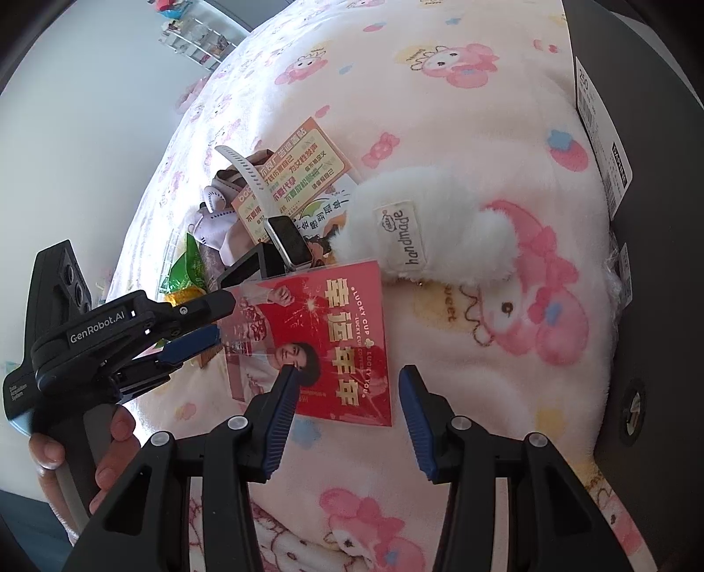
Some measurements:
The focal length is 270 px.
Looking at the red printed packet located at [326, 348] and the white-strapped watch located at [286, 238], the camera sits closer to the red printed packet.
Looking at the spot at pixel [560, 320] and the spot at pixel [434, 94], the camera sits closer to the spot at pixel [560, 320].
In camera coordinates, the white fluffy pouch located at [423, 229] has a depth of 0.115 m.
